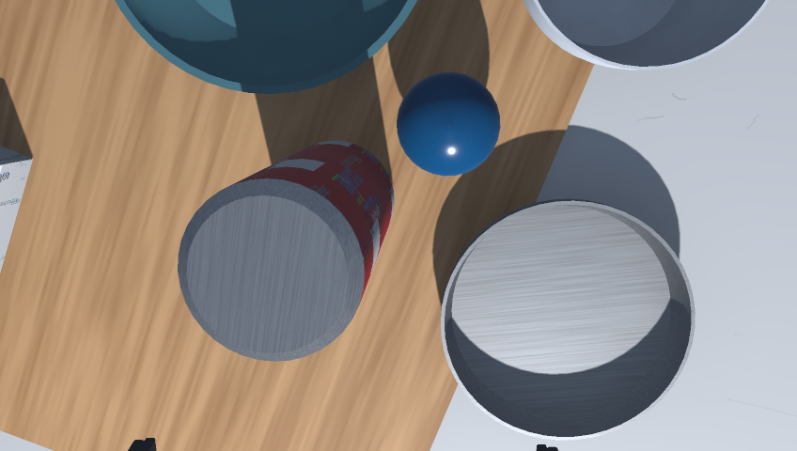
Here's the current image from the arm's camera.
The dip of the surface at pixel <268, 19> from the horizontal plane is 0°.
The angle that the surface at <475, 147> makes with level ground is 39°.
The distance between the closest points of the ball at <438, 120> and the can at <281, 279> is 1.3 centimetres.
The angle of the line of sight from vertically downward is 12°.
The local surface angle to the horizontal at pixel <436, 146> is 24°.
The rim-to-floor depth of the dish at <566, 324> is 1.7 centimetres.
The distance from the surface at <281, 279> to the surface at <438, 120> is 10.8 centimetres.
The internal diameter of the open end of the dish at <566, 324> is 10.7 centimetres.
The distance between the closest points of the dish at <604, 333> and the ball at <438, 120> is 2.5 centimetres.
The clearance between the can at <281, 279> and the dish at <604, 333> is 3.4 centimetres.
